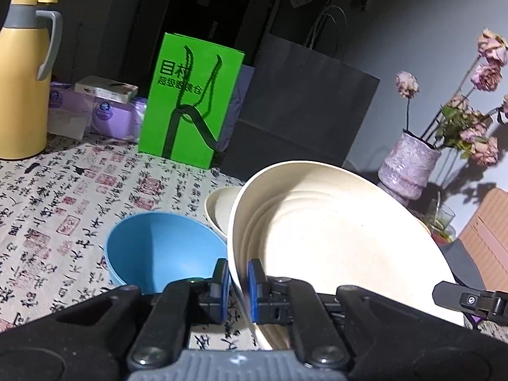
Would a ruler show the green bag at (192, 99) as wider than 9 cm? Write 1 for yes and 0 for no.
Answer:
1
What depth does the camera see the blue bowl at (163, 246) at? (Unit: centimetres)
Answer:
40.5 cm
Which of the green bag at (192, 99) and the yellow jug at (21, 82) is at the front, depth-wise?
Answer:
the yellow jug
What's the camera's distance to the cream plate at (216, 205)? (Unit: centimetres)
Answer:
58.5 cm
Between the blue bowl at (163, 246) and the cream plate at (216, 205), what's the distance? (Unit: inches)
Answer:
7.7 in
